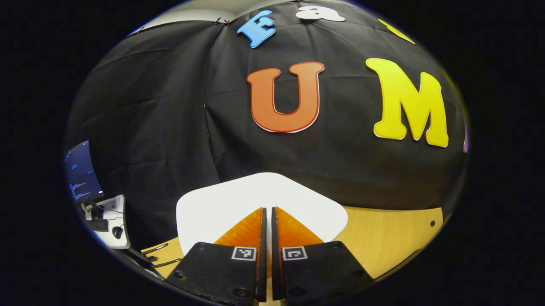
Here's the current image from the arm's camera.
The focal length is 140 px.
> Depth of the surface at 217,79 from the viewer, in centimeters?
52.9 cm
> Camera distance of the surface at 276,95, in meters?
0.430 m
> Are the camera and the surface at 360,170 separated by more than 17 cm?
yes
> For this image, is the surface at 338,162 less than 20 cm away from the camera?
no
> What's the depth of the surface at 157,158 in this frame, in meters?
0.494 m
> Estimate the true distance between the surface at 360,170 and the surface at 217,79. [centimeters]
74.3 cm
